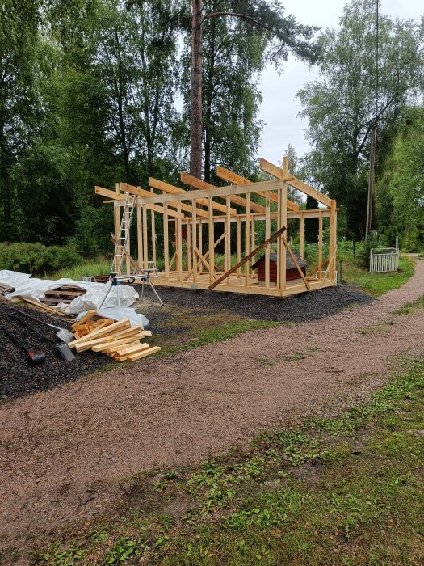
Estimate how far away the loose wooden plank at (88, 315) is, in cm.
621.1
